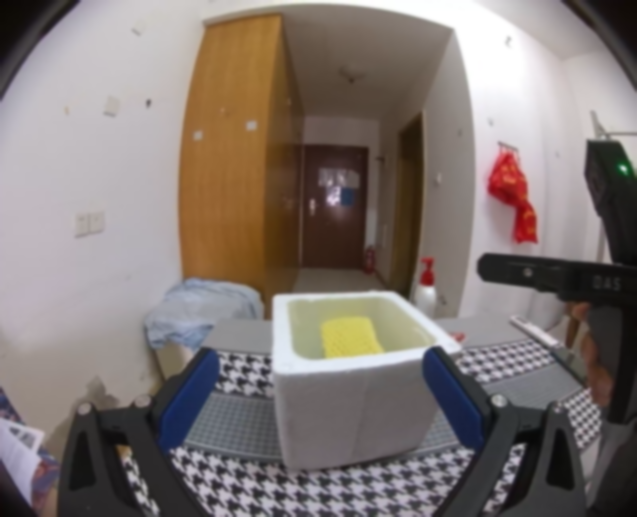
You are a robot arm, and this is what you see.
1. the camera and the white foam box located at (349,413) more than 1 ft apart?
no
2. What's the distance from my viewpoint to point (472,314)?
4.7 ft
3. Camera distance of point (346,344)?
0.9 ft
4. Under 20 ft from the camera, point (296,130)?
yes
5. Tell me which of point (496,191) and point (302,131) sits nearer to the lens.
point (496,191)
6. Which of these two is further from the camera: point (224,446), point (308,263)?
point (308,263)
